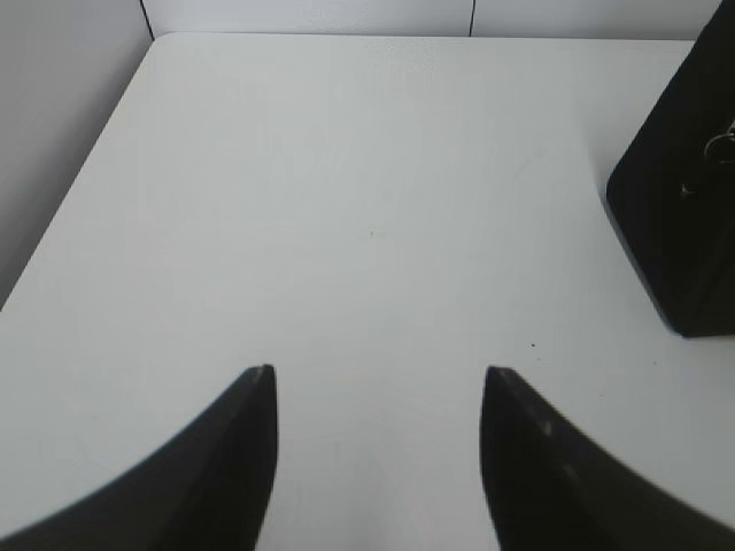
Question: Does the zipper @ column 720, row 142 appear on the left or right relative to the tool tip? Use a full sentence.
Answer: To center on the zipper @ column 720, row 142, the arm must translate right.

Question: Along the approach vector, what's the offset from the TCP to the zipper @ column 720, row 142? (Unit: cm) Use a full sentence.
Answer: Moving straight along its axis, the tool tip reaches the level of the zipper @ column 720, row 142 after 26.4 centimeters.

